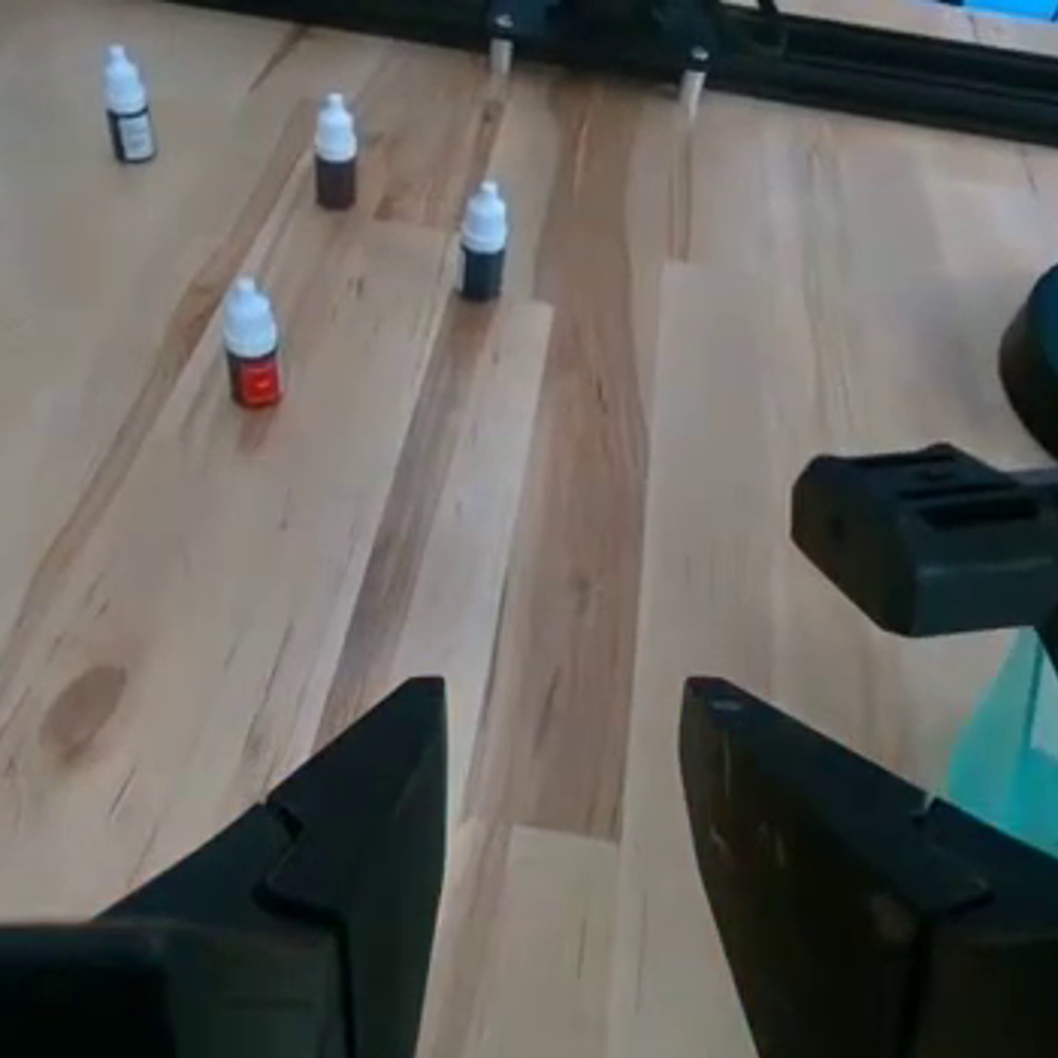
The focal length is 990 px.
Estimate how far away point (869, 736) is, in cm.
29.3
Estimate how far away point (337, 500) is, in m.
0.332
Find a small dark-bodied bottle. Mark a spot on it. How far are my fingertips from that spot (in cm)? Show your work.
Where the fingertips would meet: pixel (578, 715), depth: about 10.9 cm
Small dark-bodied bottle: pixel (334, 119), depth: about 42.5 cm
Forward = object depth - fingertip depth = 42.5 - 10.9 = 31.6 cm
Right of the fingertips: about -7.5 cm
Down from the fingertips: about -20.4 cm
Distance = sqrt(forward^2 + right^2 + down^2) = sqrt(31.6^2 + (-7.5)^2 + (-20.4)^2) = 38.4 cm
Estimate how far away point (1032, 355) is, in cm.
38.5
